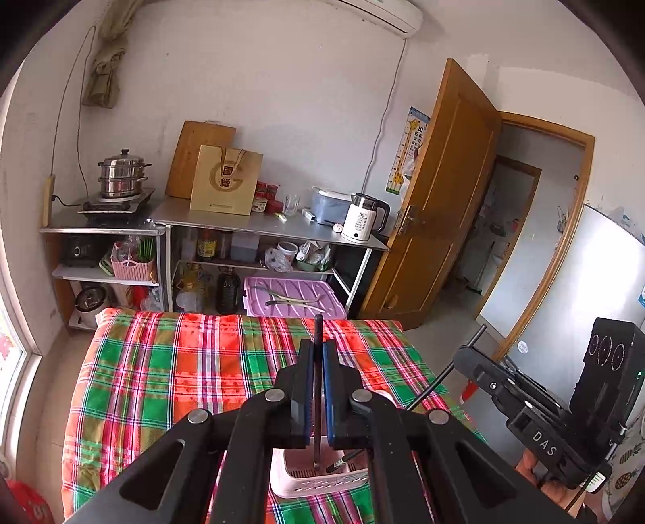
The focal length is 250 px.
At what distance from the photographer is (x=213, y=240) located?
1.296 m

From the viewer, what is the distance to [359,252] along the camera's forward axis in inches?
55.49

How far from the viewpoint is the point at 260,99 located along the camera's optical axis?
1082 millimetres

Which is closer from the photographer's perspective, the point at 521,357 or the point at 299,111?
the point at 521,357

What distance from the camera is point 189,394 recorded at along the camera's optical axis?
0.343m

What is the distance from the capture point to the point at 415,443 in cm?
6.3

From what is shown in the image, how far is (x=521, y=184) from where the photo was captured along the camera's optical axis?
86.73 inches

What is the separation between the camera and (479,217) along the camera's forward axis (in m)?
2.920

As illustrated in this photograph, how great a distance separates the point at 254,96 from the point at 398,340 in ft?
4.569

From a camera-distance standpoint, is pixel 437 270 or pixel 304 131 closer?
pixel 304 131

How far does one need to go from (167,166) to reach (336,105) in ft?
3.458

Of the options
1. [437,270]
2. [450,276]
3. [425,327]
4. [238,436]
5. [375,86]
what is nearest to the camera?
[238,436]

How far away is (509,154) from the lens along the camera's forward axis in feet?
6.683

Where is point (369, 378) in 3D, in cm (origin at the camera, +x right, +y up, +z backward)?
(10.7, -20.8, -49.9)

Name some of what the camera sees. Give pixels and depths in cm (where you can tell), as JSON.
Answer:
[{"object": "pink utensil basket", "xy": [318, 479], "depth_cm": 20.9}, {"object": "steamer pot", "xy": [120, 173], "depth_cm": 76.9}, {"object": "dark chopstick", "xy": [318, 387]}, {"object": "purple lid", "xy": [294, 296], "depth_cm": 138.6}, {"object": "open wooden door", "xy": [439, 201], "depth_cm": 132.8}, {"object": "kettle", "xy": [363, 217], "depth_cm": 118.7}]

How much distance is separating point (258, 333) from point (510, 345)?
60.41 inches

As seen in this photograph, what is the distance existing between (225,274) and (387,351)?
118.3 centimetres

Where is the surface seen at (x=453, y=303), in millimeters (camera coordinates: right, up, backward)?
(1703, -267, -2828)
